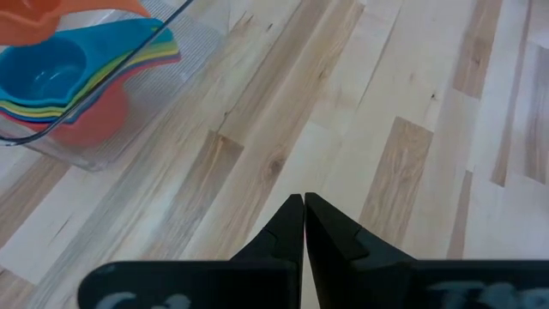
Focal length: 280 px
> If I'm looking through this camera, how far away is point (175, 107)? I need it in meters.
About 0.289 m.
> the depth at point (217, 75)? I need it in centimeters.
About 30.9 cm.
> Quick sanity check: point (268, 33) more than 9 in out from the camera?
Yes.
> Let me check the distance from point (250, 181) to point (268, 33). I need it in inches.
About 7.5 in.
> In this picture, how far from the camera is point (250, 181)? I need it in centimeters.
About 26.9 cm.
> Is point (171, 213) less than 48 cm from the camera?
Yes.
